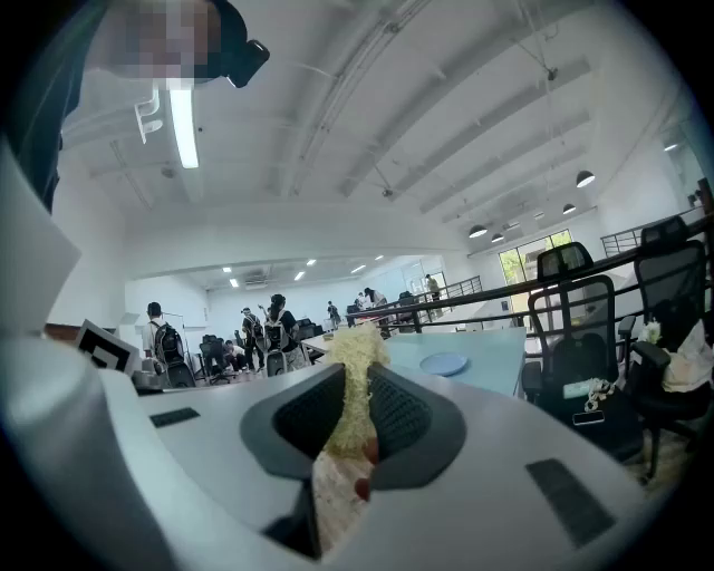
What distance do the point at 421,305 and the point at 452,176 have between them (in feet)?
12.86

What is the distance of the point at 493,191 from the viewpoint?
13.323 feet

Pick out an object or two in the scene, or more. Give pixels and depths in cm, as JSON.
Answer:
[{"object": "sponge", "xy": [356, 367], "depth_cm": 10.1}, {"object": "plate", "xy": [445, 363], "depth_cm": 76.6}]

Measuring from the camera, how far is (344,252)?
328.4cm

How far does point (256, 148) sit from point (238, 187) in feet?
2.81

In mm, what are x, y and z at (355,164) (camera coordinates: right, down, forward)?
(-38, -2156, 2834)

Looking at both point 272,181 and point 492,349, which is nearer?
point 492,349

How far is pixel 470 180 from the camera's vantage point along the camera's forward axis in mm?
3633

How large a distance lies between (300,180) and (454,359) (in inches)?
121.77

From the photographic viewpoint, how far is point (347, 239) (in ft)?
11.20

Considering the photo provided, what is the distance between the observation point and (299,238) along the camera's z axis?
282.8cm

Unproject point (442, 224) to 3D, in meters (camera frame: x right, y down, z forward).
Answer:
(3.319, -2.064, 5.964)

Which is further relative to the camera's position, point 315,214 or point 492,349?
point 315,214

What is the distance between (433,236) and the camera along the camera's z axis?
17.461ft

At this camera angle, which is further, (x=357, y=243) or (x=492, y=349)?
(x=357, y=243)

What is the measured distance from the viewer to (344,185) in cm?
336.3

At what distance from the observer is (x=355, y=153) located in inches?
100.73

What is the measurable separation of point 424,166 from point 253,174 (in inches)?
137.17
